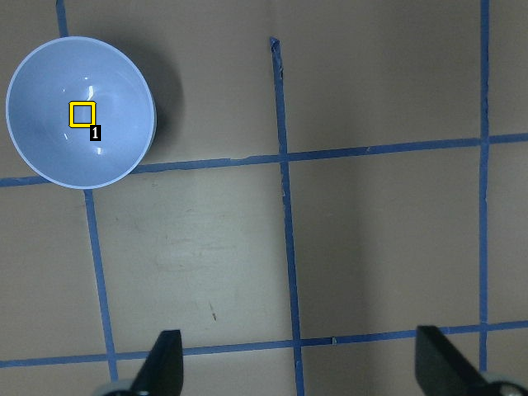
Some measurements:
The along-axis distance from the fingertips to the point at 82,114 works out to 0.296 m.
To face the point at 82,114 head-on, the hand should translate 0.227 m left and 0.123 m up.
